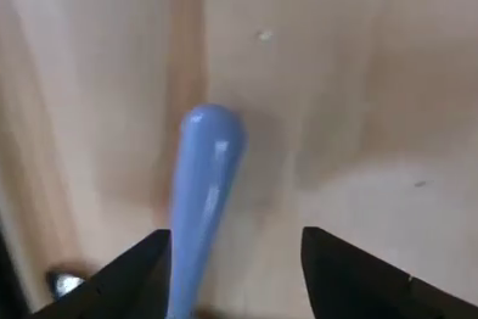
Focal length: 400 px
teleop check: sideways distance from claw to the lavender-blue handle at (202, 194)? 0.4 inches left
